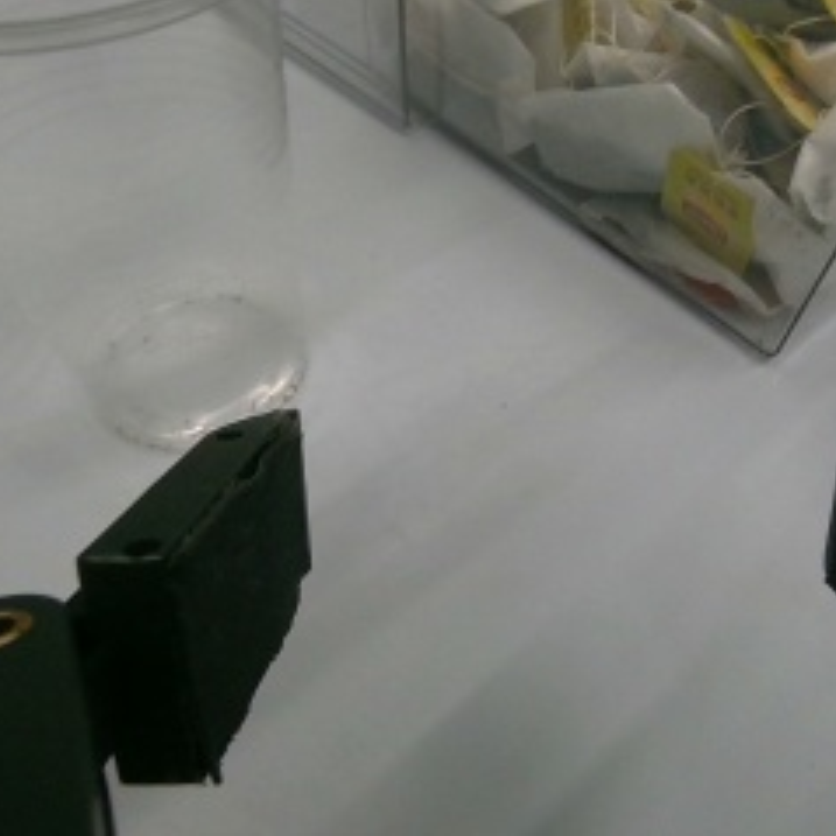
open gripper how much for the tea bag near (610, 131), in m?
Approximately 0.025 meters.
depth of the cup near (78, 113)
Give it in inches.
About 3.7 inches.
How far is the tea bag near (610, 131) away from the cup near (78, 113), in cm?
My estimate is 12.6 centimeters.
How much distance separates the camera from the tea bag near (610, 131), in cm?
That's 18.6 centimeters.
